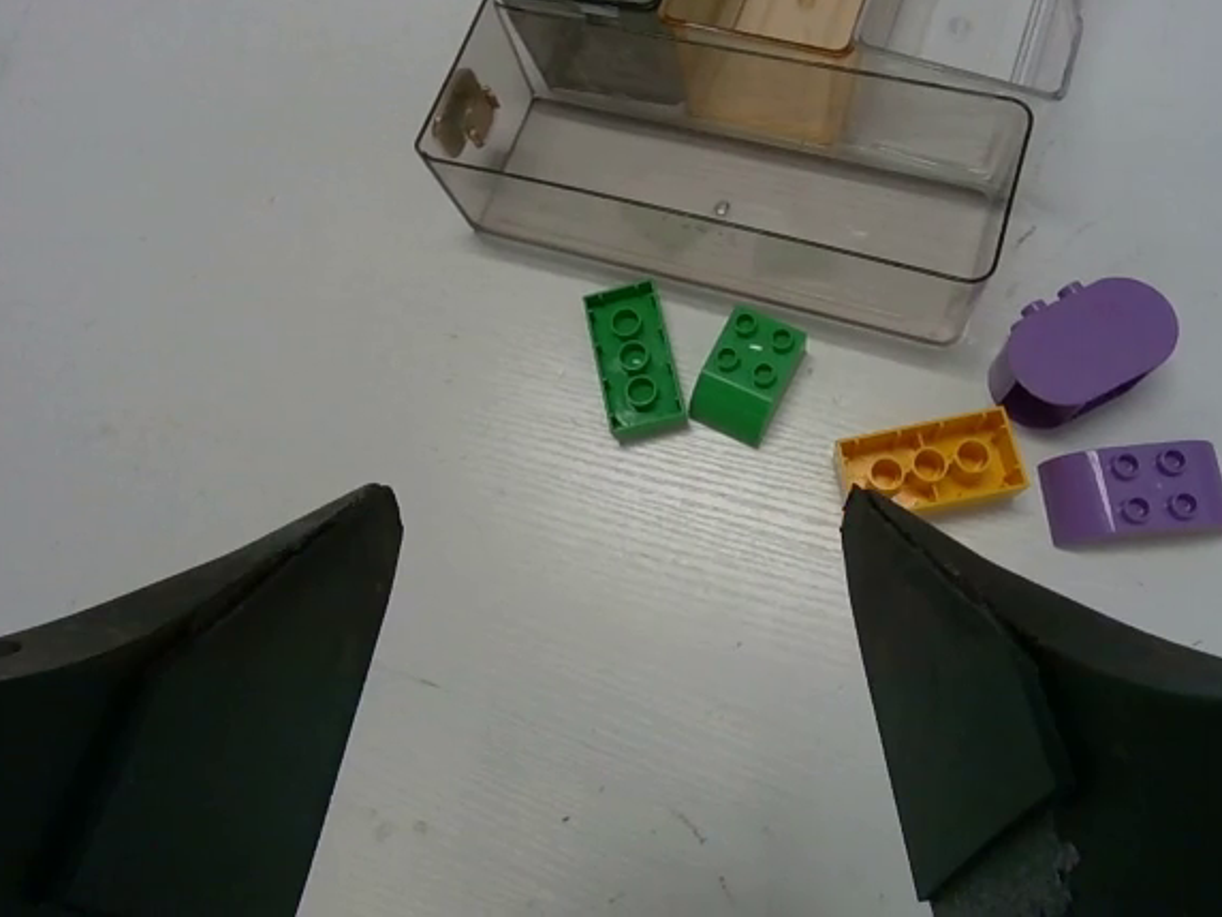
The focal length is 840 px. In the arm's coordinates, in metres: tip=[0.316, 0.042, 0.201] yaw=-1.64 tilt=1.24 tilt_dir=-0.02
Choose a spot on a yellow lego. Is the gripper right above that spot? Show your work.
Yellow lego: at (945, 462)
Spot straight below the gripper: (707, 625)
Gap right in the image ~ 0.090 m
Gap up in the image ~ 0.054 m
Image right, in the arm's axes = (cos(yaw), sin(yaw)) = (cos(-1.64), sin(-1.64)) = (-0.069, -0.998)
Image up, in the arm's axes = (-sin(yaw), cos(yaw)) = (0.998, -0.069)
Move = gap right * image right + gap up * image up = 0.090 * (-0.069, -0.998) + 0.054 * (0.998, -0.069) = (0.048, -0.094) m
Target = tip + move = (0.316, 0.042) + (0.048, -0.094) = (0.364, -0.052) m
Length of the move = sqrt(0.048**2 + (-0.094)**2) = 0.106 m
Lined up (within 0.02 m)? 0.106 >= 0.02, so no
